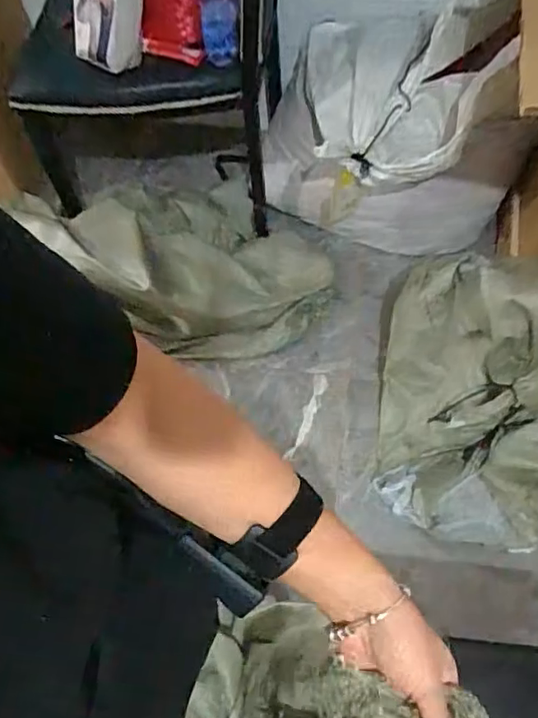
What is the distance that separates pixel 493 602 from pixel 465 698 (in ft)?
3.177

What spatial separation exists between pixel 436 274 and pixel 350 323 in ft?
0.964

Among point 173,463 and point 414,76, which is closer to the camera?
point 173,463

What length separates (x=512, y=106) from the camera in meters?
1.253

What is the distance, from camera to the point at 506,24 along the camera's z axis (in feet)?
4.283

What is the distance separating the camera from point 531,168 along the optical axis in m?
1.397

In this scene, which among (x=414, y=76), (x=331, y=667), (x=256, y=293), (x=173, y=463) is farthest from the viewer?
(x=256, y=293)

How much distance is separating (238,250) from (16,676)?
4.259 feet

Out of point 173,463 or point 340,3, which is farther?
point 340,3

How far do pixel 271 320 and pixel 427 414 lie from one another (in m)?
0.436

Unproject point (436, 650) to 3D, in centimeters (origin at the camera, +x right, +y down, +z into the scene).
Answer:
(10.8, 19.2, 33.9)

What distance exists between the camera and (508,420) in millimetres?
1207

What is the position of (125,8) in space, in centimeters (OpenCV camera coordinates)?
(-25.5, -58.2, 115.4)

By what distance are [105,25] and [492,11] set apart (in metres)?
0.754

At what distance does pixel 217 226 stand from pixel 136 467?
1.350 meters

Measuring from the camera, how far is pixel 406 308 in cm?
130.3

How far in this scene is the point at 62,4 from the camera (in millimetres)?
1202

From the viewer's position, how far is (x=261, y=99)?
4.794 feet

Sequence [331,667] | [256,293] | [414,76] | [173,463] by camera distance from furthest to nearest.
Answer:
[256,293]
[414,76]
[331,667]
[173,463]

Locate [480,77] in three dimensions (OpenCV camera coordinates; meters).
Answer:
(0.386, -0.481, 1.184)

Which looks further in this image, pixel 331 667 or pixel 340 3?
pixel 340 3

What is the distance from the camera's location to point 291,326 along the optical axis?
1.442 m

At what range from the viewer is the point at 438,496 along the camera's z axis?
49.46 inches
